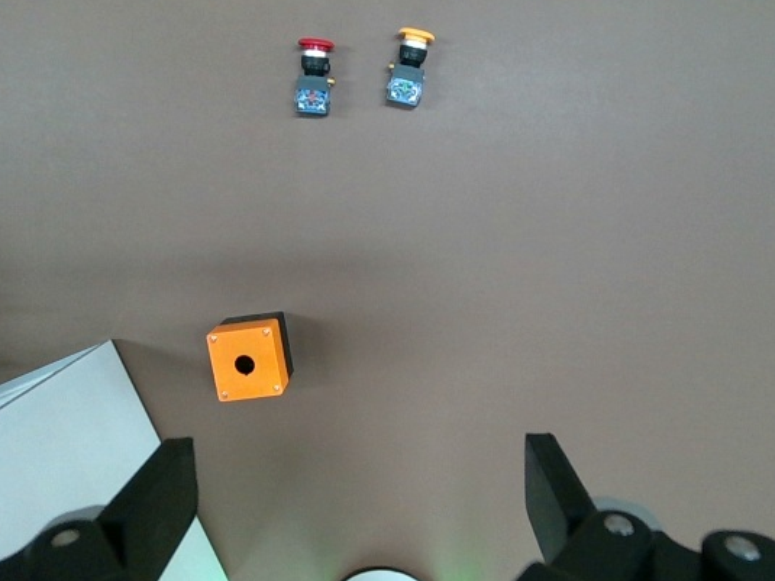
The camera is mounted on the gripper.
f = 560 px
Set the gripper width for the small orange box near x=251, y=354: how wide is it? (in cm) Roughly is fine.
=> 8 cm
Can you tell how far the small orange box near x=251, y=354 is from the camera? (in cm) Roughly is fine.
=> 60 cm
